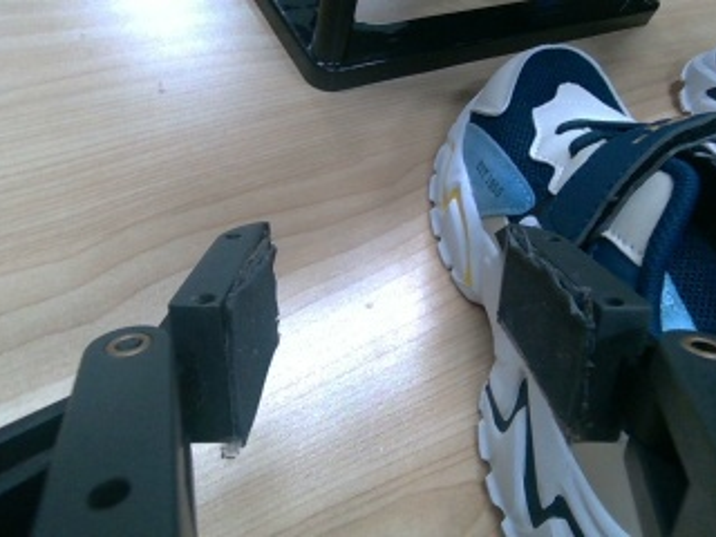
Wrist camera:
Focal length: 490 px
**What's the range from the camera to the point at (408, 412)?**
172 millimeters

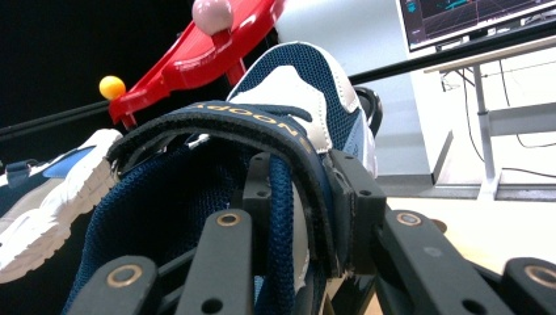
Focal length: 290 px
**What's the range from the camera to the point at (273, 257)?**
72 millimeters

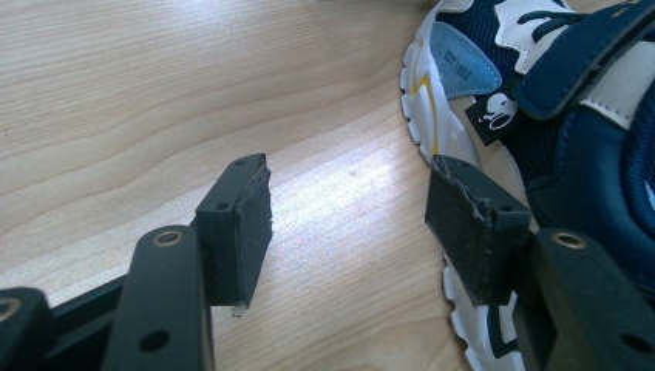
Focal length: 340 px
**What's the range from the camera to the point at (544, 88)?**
100 millimeters

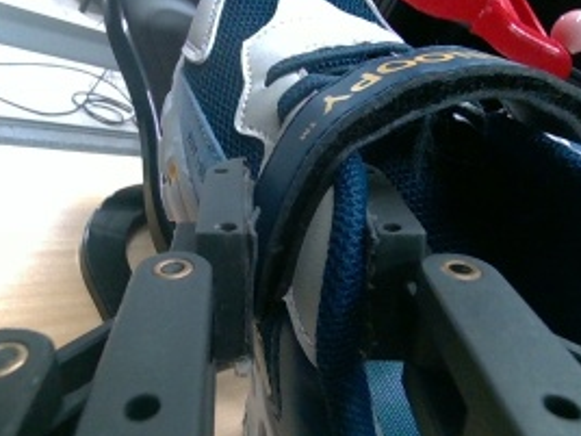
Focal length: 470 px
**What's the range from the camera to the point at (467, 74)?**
90 millimeters

